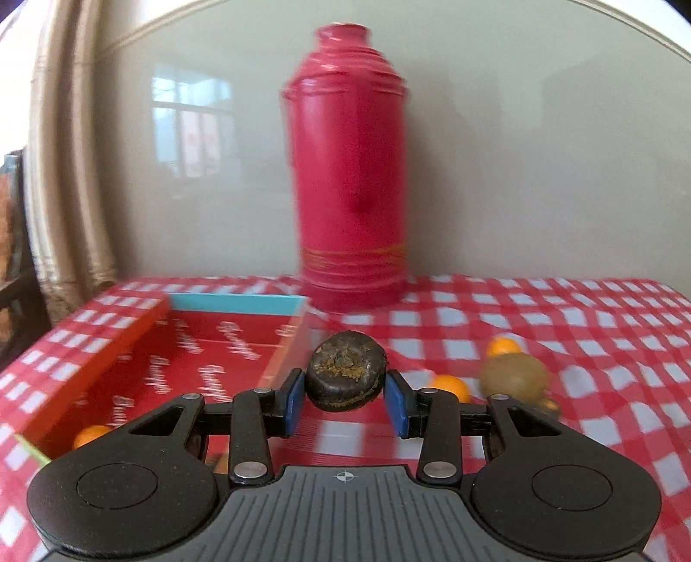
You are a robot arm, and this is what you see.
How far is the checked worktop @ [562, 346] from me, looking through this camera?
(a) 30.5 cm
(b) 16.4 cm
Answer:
a
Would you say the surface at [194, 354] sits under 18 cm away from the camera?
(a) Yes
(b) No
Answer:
b
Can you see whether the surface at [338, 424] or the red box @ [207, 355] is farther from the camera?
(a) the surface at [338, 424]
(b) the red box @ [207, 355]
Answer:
b
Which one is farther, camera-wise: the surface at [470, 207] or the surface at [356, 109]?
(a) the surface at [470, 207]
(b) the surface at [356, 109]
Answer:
a
